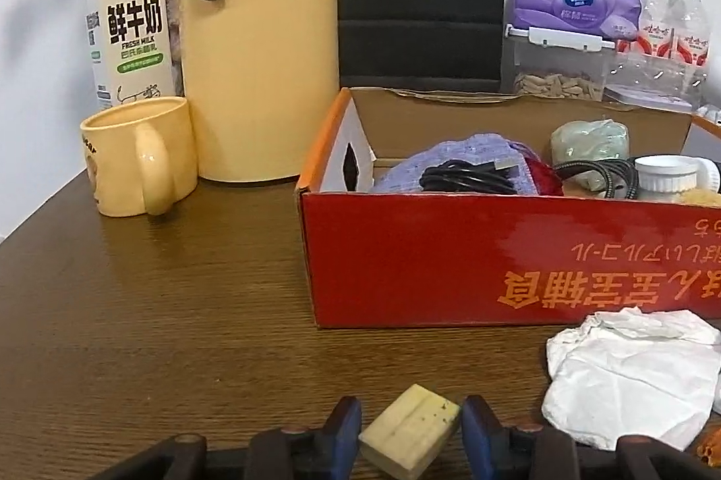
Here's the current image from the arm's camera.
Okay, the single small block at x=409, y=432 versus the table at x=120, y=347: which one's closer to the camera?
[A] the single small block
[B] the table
A
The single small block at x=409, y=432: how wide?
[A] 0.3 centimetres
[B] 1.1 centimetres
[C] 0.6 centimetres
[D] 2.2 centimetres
D
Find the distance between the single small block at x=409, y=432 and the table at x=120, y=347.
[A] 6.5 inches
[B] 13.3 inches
A
